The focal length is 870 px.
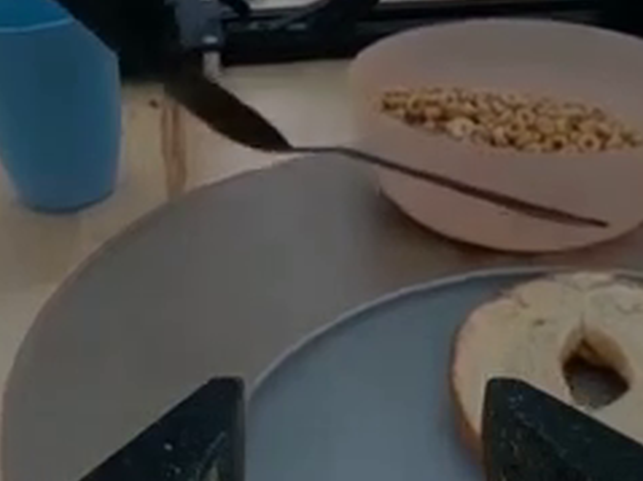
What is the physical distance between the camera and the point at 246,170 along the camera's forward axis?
1.621ft

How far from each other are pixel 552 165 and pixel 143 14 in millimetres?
184

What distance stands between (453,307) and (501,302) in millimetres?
22

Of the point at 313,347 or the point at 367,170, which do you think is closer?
the point at 313,347

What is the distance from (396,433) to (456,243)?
0.143 meters

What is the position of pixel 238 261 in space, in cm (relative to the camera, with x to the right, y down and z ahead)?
(-3.9, 1.0, 40.8)

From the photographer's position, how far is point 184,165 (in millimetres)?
498

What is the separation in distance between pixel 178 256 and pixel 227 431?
12.97 inches

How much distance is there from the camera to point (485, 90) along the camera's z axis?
49.0 centimetres

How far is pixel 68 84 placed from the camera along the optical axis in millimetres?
415

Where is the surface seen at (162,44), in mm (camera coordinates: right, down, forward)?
(-54, -66, 294)

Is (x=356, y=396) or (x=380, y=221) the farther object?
(x=380, y=221)

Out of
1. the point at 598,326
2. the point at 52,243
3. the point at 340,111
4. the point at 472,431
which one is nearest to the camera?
the point at 472,431

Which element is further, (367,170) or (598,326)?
(367,170)

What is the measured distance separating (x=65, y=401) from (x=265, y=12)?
1.368 ft

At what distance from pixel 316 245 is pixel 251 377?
10.1cm

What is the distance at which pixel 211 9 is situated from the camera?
638mm

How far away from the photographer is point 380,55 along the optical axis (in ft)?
1.561

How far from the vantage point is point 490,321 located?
1.075 ft

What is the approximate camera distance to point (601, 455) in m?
0.082

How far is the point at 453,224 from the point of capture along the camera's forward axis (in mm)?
412

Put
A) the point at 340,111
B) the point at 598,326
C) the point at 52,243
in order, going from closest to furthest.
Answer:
the point at 598,326 → the point at 52,243 → the point at 340,111

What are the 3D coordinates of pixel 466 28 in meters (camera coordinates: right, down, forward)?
(0.083, -0.122, 0.507)
